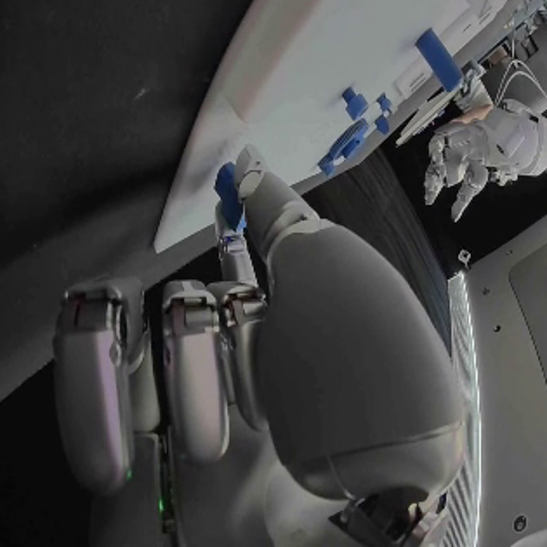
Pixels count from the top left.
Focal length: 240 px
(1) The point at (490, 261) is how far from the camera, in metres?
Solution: about 1.997 m
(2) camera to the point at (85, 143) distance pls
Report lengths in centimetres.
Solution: about 6.6 cm
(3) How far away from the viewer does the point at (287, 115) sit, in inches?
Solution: about 4.8 in
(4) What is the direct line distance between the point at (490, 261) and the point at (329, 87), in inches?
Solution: about 123.2 in
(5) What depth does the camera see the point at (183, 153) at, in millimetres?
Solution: about 116 mm
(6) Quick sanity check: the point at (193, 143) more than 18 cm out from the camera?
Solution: no
